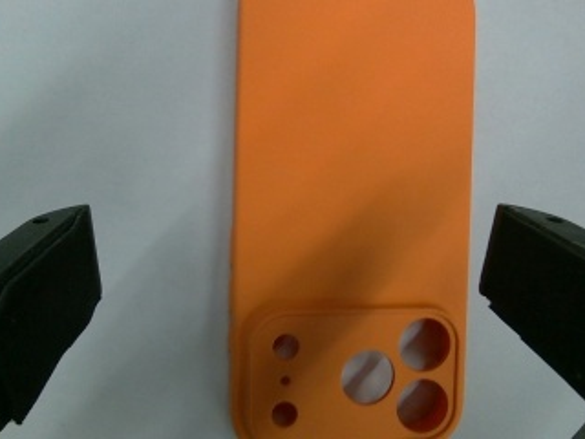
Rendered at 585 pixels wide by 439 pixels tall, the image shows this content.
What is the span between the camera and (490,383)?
0.150m

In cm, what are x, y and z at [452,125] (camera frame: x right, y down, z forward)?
(5.1, -3.0, 13.1)

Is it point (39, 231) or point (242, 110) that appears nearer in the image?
point (39, 231)

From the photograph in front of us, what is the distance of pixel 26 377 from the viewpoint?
60 mm

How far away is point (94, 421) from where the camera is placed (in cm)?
12.3

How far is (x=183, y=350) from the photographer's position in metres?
0.128

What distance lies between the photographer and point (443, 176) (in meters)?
0.131

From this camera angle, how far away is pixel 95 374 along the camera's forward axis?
4.82 inches

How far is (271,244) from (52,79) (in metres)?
0.085

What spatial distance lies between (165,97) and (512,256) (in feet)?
0.346

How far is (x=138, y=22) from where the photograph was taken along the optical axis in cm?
12.2

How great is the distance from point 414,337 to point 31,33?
0.508 feet

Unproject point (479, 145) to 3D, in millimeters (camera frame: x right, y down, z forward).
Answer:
(67, -26, 146)

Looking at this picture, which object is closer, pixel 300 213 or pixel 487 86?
pixel 300 213

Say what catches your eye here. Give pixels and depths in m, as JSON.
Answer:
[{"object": "case", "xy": [353, 211], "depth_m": 0.125}]

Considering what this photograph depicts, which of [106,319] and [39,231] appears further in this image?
[106,319]

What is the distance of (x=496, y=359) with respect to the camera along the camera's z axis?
0.150 meters

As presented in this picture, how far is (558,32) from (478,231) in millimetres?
79
